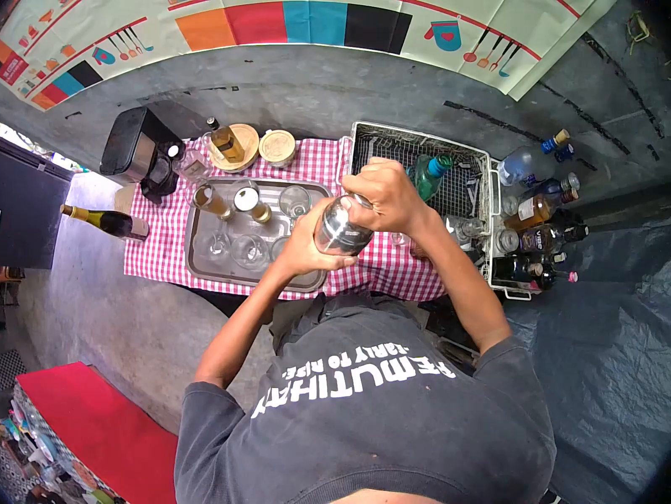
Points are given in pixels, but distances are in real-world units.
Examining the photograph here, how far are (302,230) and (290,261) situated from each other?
1.94 inches

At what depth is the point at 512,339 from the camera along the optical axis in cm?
28.3

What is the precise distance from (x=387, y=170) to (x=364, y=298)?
27.8 cm

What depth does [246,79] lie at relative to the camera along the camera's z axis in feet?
1.593

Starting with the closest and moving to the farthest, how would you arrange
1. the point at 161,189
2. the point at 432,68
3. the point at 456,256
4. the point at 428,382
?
1. the point at 428,382
2. the point at 456,256
3. the point at 432,68
4. the point at 161,189

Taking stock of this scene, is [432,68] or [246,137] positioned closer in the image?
[432,68]

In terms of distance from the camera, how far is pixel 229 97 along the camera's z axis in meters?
0.549

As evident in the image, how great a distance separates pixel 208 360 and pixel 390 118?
675mm

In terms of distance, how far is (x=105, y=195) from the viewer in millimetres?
1299

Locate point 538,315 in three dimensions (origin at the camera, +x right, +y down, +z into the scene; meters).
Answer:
(0.710, 0.218, 0.676)

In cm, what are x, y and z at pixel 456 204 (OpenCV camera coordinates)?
(35.6, -13.7, 68.9)

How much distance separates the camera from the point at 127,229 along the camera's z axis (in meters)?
0.582

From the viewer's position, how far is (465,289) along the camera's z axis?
1.095 ft

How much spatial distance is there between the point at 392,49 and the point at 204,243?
2.196 ft

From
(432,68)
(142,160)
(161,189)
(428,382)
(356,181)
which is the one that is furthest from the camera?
(161,189)

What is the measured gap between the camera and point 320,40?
36.1cm

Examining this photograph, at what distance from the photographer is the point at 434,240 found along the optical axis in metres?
0.323

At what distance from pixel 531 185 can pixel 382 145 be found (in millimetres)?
476

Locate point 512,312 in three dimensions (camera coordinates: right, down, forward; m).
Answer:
(0.650, 0.218, 0.763)

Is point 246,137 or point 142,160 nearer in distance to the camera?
point 142,160

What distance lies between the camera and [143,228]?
2.108 ft

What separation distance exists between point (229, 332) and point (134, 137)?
0.547 metres

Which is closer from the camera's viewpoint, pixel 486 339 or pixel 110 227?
pixel 486 339
